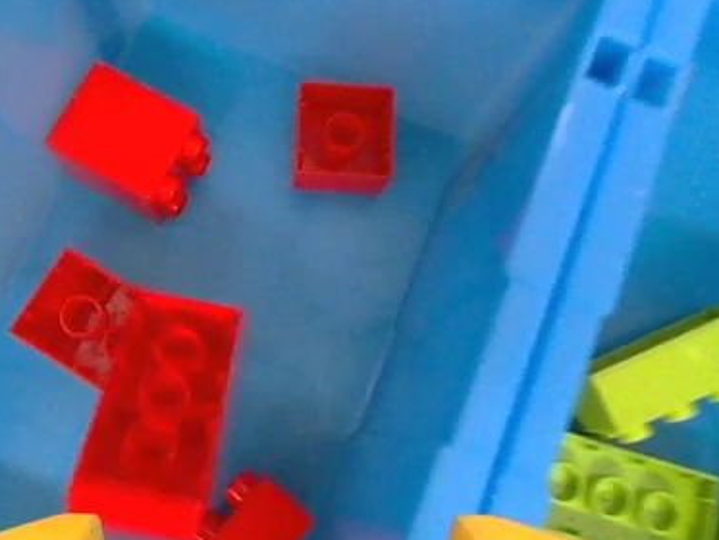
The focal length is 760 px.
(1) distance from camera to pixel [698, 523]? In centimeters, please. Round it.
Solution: 25 cm.
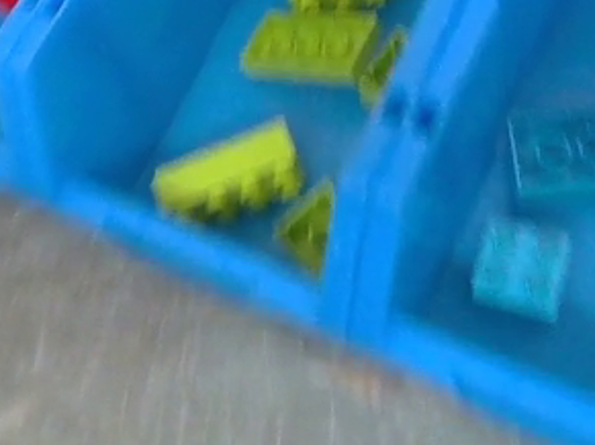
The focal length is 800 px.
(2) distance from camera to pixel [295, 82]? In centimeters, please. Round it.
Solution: 40 cm.
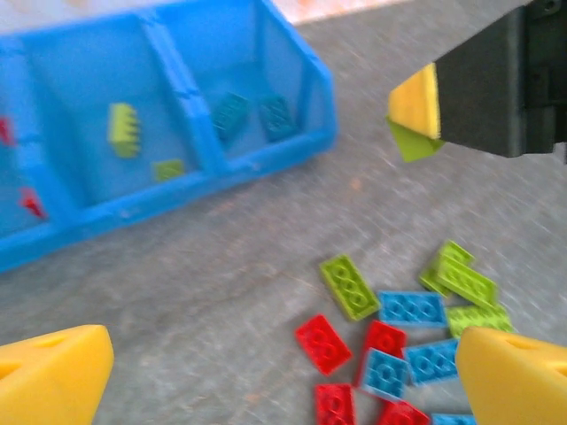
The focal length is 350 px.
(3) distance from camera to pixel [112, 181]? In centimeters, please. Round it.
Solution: 43 cm.
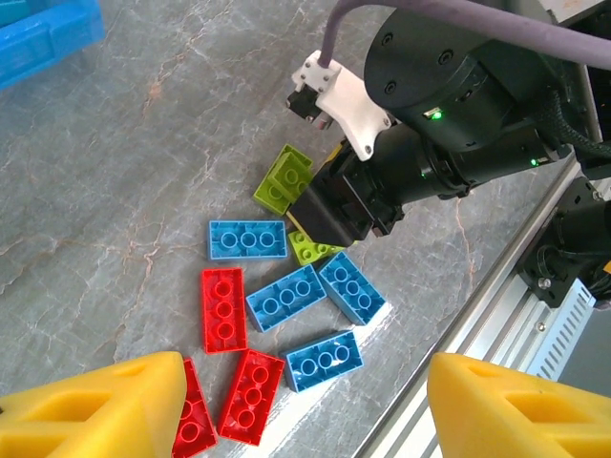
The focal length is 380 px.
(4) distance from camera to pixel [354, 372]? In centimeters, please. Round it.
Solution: 34 cm.
